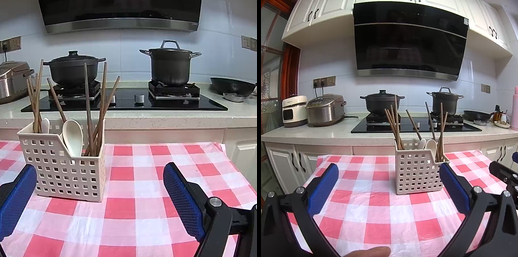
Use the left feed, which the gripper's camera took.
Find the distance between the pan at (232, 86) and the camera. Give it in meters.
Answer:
0.861
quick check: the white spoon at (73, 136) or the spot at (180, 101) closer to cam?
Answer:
white spoon at (73, 136)
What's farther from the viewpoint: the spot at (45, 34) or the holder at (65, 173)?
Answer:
spot at (45, 34)
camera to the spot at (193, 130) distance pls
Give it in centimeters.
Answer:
56.0
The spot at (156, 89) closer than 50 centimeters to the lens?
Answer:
no
